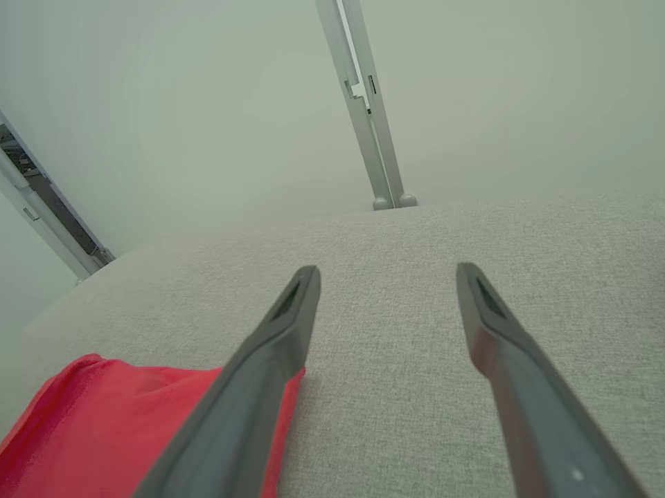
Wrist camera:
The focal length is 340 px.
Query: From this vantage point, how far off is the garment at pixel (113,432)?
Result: 9.3 inches
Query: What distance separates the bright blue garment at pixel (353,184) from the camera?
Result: I don't see the bright blue garment anywhere in the frame.
